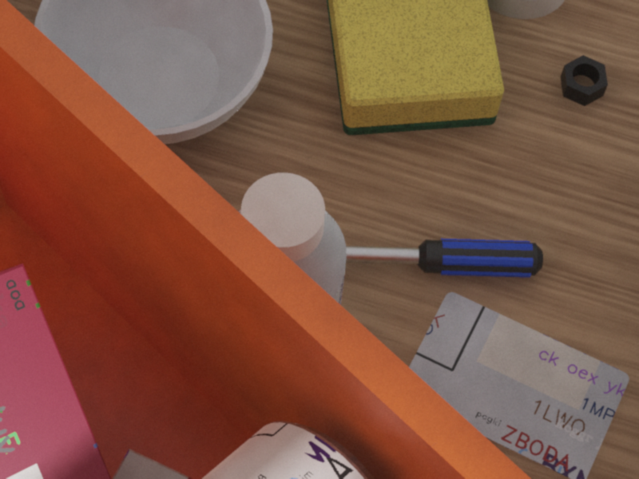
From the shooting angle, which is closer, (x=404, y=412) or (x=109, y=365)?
(x=404, y=412)

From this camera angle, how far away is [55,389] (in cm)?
46.4

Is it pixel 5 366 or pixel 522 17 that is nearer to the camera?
pixel 5 366

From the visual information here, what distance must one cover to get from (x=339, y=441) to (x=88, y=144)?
0.427 ft

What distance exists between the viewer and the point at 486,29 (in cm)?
63.8

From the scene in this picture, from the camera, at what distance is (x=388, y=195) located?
63.1cm

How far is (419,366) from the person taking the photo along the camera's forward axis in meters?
0.59

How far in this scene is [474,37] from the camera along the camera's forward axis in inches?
25.02

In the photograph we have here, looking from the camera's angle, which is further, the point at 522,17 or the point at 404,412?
the point at 522,17

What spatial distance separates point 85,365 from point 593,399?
216 mm

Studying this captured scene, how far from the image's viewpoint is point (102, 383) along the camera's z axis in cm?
58.3

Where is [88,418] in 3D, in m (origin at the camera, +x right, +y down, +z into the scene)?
(-0.096, 0.074, 0.576)

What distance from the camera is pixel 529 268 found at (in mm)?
604

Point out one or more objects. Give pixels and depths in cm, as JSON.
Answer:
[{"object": "card", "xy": [520, 385], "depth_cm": 59.1}, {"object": "nut", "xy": [586, 70], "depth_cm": 65.8}]

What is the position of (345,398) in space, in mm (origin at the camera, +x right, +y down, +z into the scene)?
(8, 50, 433)

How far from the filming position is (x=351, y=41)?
2.076 ft

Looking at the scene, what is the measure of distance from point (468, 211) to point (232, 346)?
0.572ft

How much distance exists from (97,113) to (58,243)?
0.16m
